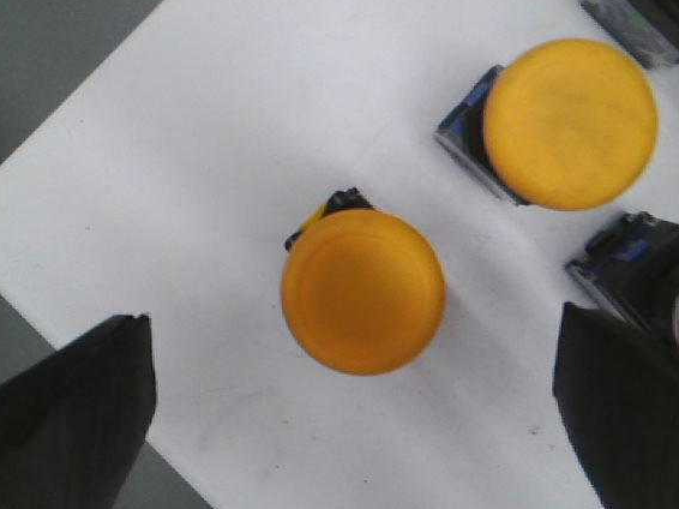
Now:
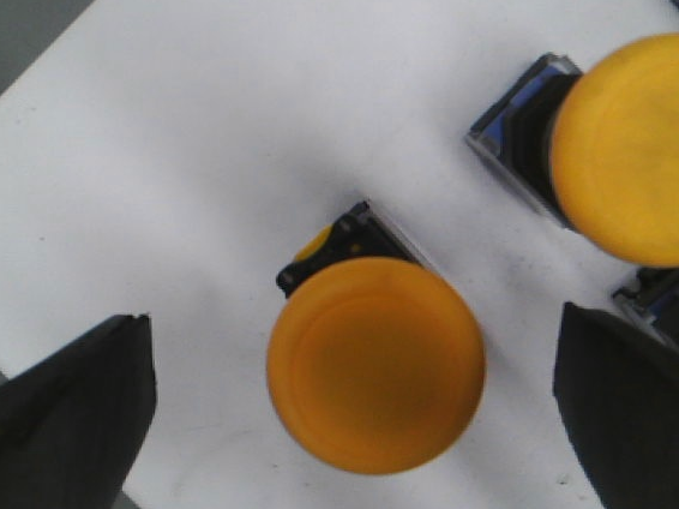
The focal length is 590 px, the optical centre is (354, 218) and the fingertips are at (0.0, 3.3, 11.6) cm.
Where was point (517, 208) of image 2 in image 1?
[482, 194]
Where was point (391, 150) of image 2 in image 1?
[375, 149]
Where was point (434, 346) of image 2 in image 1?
[405, 271]
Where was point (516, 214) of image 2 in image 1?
[482, 199]
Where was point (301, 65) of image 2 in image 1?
[299, 82]
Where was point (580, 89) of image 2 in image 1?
[500, 80]
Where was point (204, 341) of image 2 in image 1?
[223, 313]
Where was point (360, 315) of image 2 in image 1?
[347, 250]
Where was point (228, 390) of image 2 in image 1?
[244, 356]
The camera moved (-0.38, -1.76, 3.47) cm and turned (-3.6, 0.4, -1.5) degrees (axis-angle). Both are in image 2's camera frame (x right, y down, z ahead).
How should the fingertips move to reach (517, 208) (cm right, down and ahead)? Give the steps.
In image 1: (482, 194)
Lens distortion: small
Corrected for the turn = (482, 194) rotated by (3.6, -0.4, 1.5) degrees = (479, 160)
Shift in y = 160 − 208 = -48 px
Pixels from centre = 160 − 218 = -58 px
Depth = (focal length × move down − pixels from centre × move ahead) / shift = (590 × (-1.76) − (-58) × 3.47) / (-48) = (-1038.4 − (-201.26)) / (-48) = -837.14 / (-48) = 17.4 cm
Right of the camera = (x − centre x) × depth / focal length = (517 − 354) × 17.4 / 590 = 4.8 cm
Down from the camera = (y − centre y) × depth / focal length = (208 − 218) × 17.4 / 590 = -0.3 cm
Offset = (right, down, depth) − fingertips = (4.8, -0.3, 17.4) − (0.0, 3.3, 11.6) = (4.8, -3.6, 5.8) cm
Between the fingers? no
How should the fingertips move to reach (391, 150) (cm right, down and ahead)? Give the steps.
In image 1: (375, 149)
Lens distortion: small
Corrected for the turn = (375, 149) rotated by (3.6, -0.4, 1.5) degrees = (373, 112)
Shift in y = 112 − 150 = -38 px
Pixels from centre = 112 − 218 = -106 px
Depth = (focal length × move down − pixels from centre × move ahead) / shift = (590 × (-1.76) − (-106) × 3.47) / (-38) = (-1038.4 − (-367.82)) / (-38) = -670.58 / (-38) = 17.6 cm
Right of the camera = (x − centre x) × depth / focal length = (391 − 354) × 17.6 / 590 = 1.1 cm
Down from the camera = (y − centre y) × depth / focal length = (150 − 218) × 17.6 / 590 = -2.0 cm
Offset = (right, down, depth) − fingertips = (1.1, -2.0, 17.6) − (0.0, 3.3, 11.6) = (1.1, -5.3, 6.0) cm
Between the fingers? no
